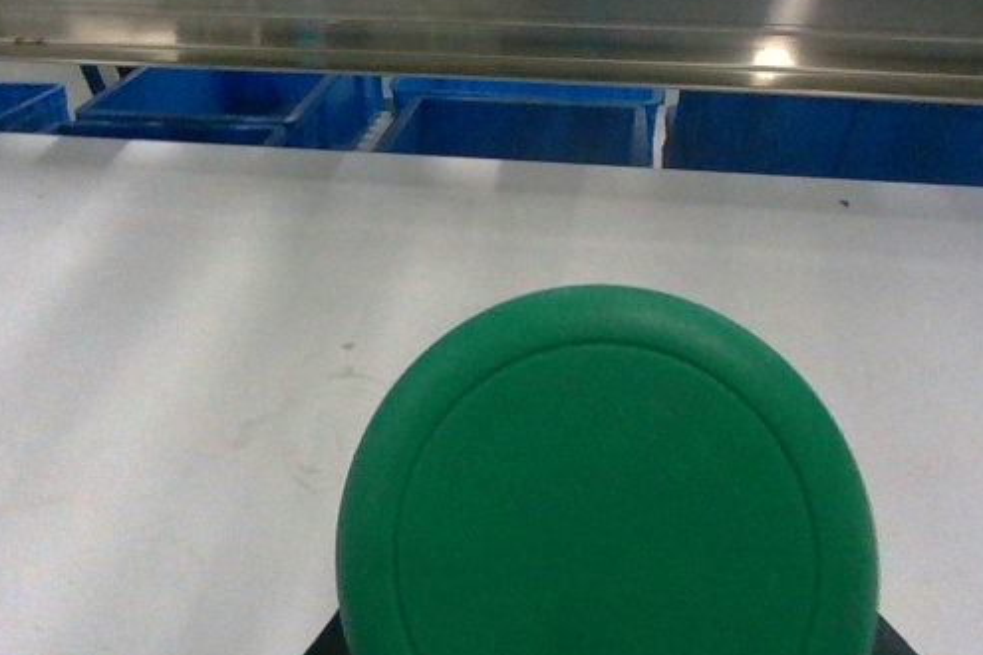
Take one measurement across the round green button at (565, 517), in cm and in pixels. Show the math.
Real span ≈ 4.2 cm
Edges: (340, 517), (868, 517)
Apparent span = 868 − 340 = 528 px
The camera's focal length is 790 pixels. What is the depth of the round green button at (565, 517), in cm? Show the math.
Distance from the camera = focal length × real span ÷ apparent span = 790 × 4.2 ÷ 528 = 6.3 cm
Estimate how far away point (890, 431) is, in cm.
34.9
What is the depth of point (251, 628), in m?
0.294
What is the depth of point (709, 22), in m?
0.386
